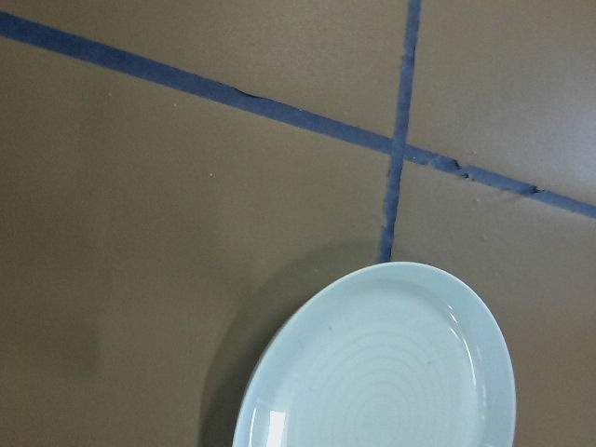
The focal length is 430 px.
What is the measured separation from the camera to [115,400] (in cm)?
18.6

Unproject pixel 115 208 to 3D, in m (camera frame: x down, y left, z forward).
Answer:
(-0.008, 0.079, 0.188)

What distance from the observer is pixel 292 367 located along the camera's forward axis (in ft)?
0.72

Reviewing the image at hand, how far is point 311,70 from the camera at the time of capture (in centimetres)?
23.4

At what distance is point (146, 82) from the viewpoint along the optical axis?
195 mm

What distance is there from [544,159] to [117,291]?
30.2 centimetres

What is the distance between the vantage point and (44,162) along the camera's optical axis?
176 millimetres

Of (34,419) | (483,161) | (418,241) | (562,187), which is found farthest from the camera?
(562,187)

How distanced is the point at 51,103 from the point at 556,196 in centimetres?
33.2

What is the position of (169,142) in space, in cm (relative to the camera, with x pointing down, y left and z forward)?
(-3.9, 5.9, 19.9)

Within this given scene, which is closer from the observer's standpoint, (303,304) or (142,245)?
(142,245)

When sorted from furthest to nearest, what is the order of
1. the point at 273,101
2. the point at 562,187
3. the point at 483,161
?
the point at 562,187 > the point at 483,161 > the point at 273,101

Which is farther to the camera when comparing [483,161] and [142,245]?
[483,161]

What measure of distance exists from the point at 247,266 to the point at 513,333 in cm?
20.2

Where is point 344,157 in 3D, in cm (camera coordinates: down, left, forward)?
(-3.8, -2.5, 24.1)

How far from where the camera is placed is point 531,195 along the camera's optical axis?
1.027ft

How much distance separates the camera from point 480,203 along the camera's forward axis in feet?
0.95

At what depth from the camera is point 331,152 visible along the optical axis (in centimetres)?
23.8

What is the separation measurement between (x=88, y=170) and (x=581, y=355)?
36.6 cm

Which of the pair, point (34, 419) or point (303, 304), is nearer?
point (34, 419)

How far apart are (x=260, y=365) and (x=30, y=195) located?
0.399ft

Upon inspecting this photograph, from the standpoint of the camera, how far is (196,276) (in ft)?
0.67

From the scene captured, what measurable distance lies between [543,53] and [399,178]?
0.564 ft
